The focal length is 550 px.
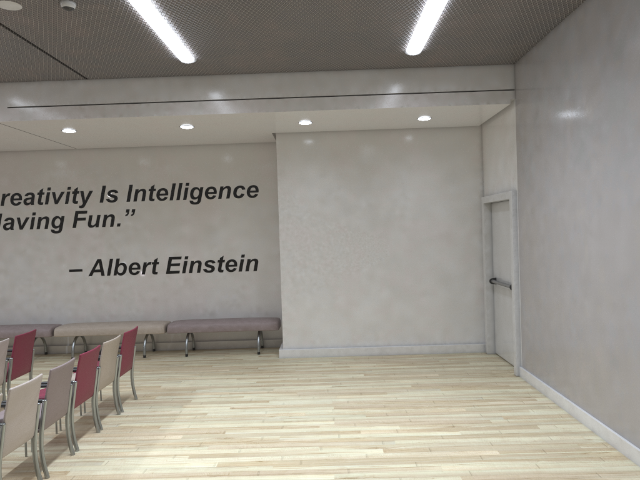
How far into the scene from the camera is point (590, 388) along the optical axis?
5.25m

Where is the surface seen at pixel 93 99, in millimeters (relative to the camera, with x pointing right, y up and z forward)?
(-2913, 1811, 7127)

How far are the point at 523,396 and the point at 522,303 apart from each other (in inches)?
48.6

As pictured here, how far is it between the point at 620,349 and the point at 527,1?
10.5ft

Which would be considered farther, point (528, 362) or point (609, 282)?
point (528, 362)

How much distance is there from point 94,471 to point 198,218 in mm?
5403

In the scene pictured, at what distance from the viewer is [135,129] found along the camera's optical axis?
26.0 feet

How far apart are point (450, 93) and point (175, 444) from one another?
17.0 ft

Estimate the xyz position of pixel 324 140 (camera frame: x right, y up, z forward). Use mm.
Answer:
(73, 1550, 8628)

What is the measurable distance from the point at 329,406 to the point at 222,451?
5.05 ft

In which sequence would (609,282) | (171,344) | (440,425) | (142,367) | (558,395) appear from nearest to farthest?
1. (609,282)
2. (440,425)
3. (558,395)
4. (142,367)
5. (171,344)

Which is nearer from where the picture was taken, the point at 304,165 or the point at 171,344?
the point at 304,165

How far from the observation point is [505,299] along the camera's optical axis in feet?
25.9

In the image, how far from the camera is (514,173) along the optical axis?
7190 mm

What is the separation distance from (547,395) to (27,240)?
27.9 ft

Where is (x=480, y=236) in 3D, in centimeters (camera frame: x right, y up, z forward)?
(250, 6, 862)

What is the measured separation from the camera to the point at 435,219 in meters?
8.62

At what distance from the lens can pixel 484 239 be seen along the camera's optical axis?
8435mm

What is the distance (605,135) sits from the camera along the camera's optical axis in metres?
4.83

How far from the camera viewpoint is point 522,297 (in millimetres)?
7010

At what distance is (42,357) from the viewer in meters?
9.28

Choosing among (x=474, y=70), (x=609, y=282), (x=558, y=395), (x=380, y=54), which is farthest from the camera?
(x=474, y=70)

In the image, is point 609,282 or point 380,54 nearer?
point 609,282
